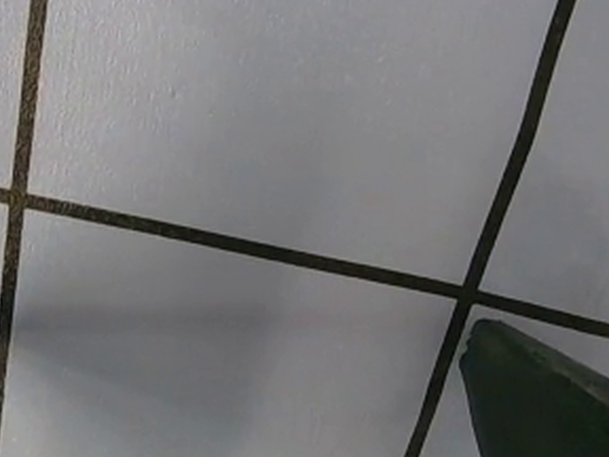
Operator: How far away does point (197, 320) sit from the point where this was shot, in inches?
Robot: 6.0 inches.
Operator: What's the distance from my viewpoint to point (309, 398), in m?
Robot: 0.160 metres.
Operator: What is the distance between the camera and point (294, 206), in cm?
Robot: 14.7 centimetres.
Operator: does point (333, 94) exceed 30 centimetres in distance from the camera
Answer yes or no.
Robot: No.
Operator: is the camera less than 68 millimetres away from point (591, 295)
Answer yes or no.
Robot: No.
